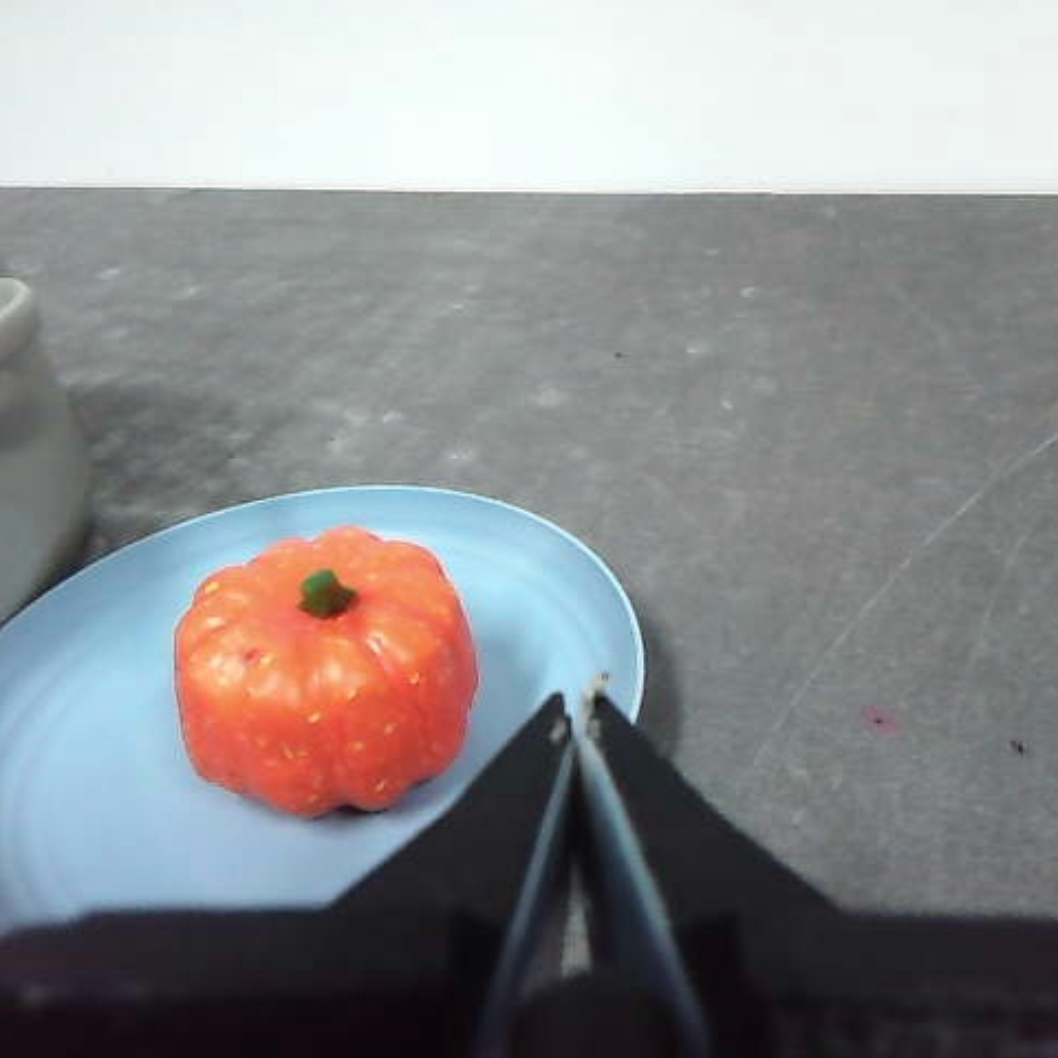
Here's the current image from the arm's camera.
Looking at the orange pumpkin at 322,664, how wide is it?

7.4cm.

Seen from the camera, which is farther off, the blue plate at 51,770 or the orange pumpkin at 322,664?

The blue plate.

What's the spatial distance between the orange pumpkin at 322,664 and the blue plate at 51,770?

10.6cm.

